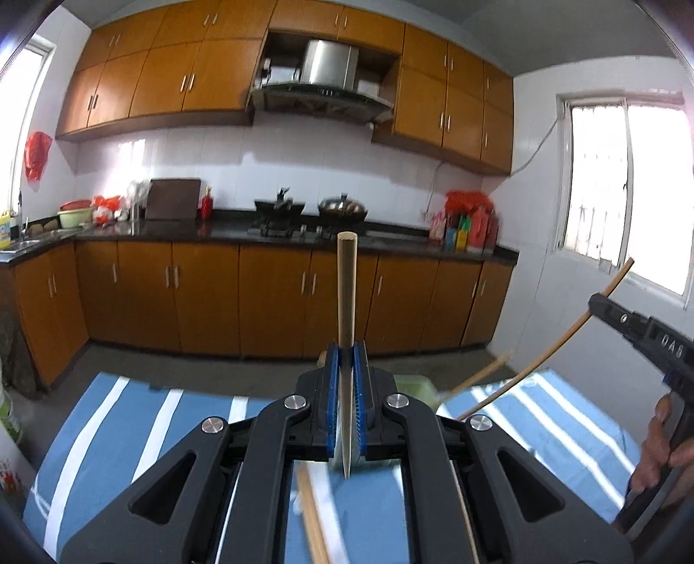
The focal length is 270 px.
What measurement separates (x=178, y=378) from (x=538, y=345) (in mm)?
2342

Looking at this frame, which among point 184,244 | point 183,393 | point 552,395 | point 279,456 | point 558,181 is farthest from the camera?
point 558,181

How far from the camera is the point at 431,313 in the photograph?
1.714 m

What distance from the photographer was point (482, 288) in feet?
5.783

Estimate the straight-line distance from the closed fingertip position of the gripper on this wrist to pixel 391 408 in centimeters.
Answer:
6.1

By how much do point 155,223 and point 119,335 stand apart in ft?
2.475

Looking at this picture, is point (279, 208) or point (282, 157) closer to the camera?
point (279, 208)

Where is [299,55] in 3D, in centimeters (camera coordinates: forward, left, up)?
(139.9, 33.5, 163.6)

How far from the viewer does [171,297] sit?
4.085 feet

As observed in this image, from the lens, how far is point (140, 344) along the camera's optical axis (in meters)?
1.265

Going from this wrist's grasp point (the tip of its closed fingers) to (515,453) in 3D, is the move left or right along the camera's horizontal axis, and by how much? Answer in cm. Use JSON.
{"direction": "right", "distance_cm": 4.2}

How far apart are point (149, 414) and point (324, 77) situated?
180.4 cm

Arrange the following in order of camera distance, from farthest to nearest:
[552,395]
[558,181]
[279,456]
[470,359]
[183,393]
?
[470,359], [558,181], [552,395], [183,393], [279,456]

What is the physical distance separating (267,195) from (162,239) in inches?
32.42

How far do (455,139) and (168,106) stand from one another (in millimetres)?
1898

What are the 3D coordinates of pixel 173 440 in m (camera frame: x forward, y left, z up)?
(0.302, 0.272, -0.251)

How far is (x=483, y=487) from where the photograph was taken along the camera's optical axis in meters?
0.041

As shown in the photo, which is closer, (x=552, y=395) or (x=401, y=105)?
(x=552, y=395)

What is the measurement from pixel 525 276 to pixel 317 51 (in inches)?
84.54

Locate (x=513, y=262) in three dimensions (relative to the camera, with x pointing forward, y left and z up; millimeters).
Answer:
(1783, -1294, 147)

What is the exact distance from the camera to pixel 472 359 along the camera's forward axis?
6.107 ft

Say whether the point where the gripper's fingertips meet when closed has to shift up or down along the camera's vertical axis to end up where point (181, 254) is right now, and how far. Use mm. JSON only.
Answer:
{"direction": "up", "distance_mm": 178}

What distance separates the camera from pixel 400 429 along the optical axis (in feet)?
0.219

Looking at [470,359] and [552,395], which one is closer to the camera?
[552,395]

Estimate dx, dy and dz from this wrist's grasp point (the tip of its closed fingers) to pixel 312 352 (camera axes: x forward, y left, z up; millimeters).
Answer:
(1452, 205, -393)

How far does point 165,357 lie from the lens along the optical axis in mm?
1328

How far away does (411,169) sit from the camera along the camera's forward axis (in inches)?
76.91
